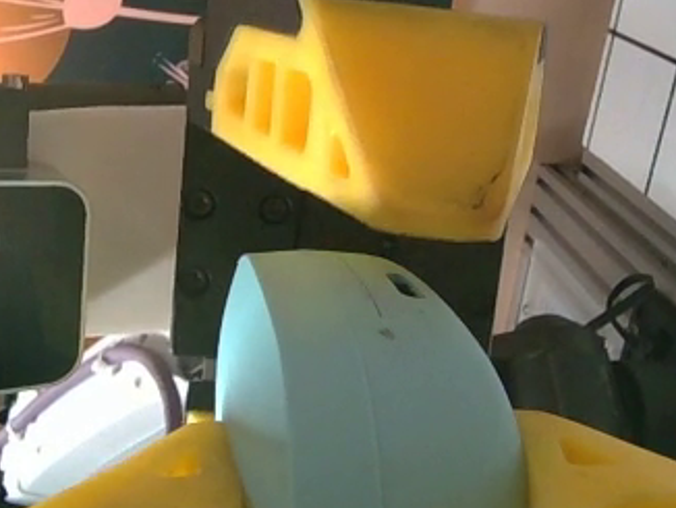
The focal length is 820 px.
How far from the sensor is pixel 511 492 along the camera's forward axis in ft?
0.254

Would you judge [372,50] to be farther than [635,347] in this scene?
No

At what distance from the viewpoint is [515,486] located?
78 mm

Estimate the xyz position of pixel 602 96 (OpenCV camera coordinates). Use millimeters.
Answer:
(214, -128, 648)

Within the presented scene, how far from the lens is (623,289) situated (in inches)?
22.66

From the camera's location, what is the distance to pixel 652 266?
557 millimetres

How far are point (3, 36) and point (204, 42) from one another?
0.575 meters

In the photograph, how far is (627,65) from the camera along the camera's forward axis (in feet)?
2.006

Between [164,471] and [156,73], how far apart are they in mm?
634

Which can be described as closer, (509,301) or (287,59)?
(287,59)

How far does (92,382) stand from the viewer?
1.228 feet

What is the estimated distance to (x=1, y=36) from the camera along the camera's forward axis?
25.47 inches

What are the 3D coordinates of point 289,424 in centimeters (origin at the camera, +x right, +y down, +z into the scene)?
(-0.4, 1.5, 7.5)

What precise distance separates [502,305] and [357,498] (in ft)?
2.491

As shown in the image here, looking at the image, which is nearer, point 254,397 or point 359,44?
point 254,397

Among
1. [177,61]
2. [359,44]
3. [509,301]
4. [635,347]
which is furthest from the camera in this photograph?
[509,301]

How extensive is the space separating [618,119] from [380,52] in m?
0.565

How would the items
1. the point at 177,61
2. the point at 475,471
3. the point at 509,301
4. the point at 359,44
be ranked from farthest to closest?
1. the point at 509,301
2. the point at 177,61
3. the point at 359,44
4. the point at 475,471

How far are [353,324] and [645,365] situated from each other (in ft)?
1.426

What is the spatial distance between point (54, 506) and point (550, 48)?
69.5 centimetres

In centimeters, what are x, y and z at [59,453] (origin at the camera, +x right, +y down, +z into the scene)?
(-13.1, 9.2, 39.8)

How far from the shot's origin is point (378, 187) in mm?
101

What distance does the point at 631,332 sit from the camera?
1.882 ft
